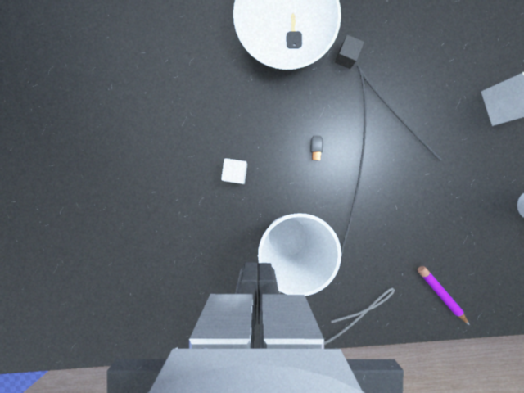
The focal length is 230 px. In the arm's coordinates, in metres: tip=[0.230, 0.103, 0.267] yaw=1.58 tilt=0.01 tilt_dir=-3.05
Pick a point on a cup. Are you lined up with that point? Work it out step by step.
Cup: at (300, 253)
Going straight down, the gripper lands at: (258, 233)
Gap right in the picture ≈ 0.065 m
Gap up in the picture ≈ -0.028 m
Picture right, in the arm's axes = (cos(yaw), sin(yaw)) = (cos(1.58), sin(1.58)) = (-0.009, 1.000)
Picture up, in the arm's axes = (-sin(yaw), cos(yaw)) = (-1.000, -0.009)
Move = gap right × picture right + gap up × picture up = 0.065 × (-0.009, 1.000) + (-0.028) × (-1.000, -0.009) = (0.027, 0.065) m
Goal = tip + move = (0.230, 0.103) + (0.027, 0.065) = (0.257, 0.168) m
Distance to move = √(0.027² + 0.065²) = 0.070 m
Lined up (within 0.02 m)? 0.070 ≥ 0.02, so no
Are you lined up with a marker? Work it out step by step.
Marker: at (442, 293)
Going straight down, the gripper lands at: (258, 233)
Gap right in the picture ≈ 0.284 m
Gap up in the picture ≈ -0.089 m
Picture right, in the arm's axes = (cos(yaw), sin(yaw)) = (cos(1.58), sin(1.58)) = (-0.009, 1.000)
Picture up, in the arm's axes = (-sin(yaw), cos(yaw)) = (-1.000, -0.009)
Move = gap right × picture right + gap up × picture up = 0.284 × (-0.009, 1.000) + (-0.089) × (-1.000, -0.009) = (0.086, 0.285) m
Goal = tip + move = (0.230, 0.103) + (0.086, 0.285) = (0.316, 0.388) m
Distance to move = √(0.086² + 0.285²) = 0.298 m
Lined up (within 0.02 m)? 0.298 ≥ 0.02, so no
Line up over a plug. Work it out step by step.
Plug: at (316, 147)
Going straight down, the gripper lands at: (258, 233)
Gap right in the picture ≈ 0.087 m
Gap up in the picture ≈ 0.133 m
Picture right, in the arm's axes = (cos(yaw), sin(yaw)) = (cos(1.58), sin(1.58)) = (-0.009, 1.000)
Picture up, in the arm's axes = (-sin(yaw), cos(yaw)) = (-1.000, -0.009)
Move = gap right × picture right + gap up × picture up = 0.087 × (-0.009, 1.000) + 0.133 × (-1.000, -0.009) = (-0.134, 0.086) m
Goal = tip + move = (0.230, 0.103) + (-0.134, 0.086) = (0.096, 0.189) m
Distance to move = √((-0.134)² + 0.086²) = 0.159 m
Lined up already (within 0.02 m)? 0.159 ≥ 0.02, so no
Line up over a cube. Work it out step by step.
Cube: at (234, 171)
Going straight down, the gripper lands at: (258, 233)
Gap right in the picture ≈ -0.035 m
Gap up in the picture ≈ 0.093 m
Picture right, in the arm's axes = (cos(yaw), sin(yaw)) = (cos(1.58), sin(1.58)) = (-0.009, 1.000)
Picture up, in the arm's axes = (-sin(yaw), cos(yaw)) = (-1.000, -0.009)
Move = gap right × picture right + gap up × picture up = -0.035 × (-0.009, 1.000) + 0.093 × (-1.000, -0.009) = (-0.093, -0.036) m
Goal = tip + move = (0.230, 0.103) + (-0.093, -0.036) = (0.137, 0.067) m
Distance to move = √((-0.093)² + (-0.036)²) = 0.100 m
Lined up already (within 0.02 m)? 0.100 ≥ 0.02, so no
